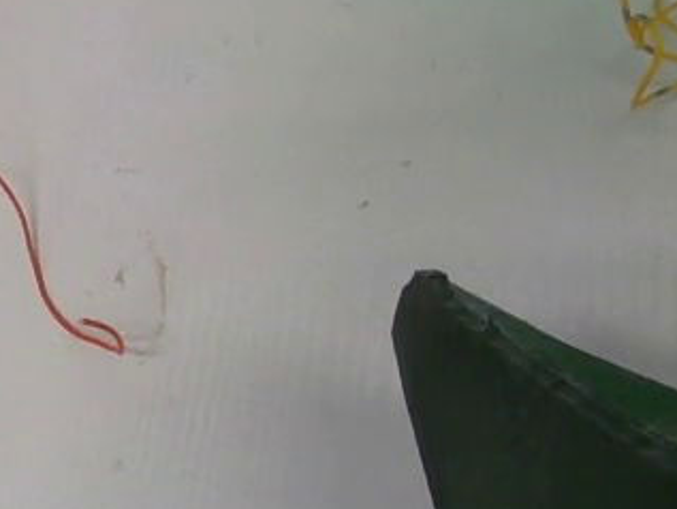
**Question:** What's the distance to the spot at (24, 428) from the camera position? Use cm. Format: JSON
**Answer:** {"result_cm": 30.5}

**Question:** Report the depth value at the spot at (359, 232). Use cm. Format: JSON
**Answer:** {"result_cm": 27.5}

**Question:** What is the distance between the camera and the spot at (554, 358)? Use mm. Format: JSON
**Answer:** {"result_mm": 112}

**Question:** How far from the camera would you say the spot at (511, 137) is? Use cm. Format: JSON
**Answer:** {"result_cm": 26.5}

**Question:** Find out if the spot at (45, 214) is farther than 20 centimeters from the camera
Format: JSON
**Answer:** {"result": true}

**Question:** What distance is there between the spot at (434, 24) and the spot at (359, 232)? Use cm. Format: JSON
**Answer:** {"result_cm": 6.5}

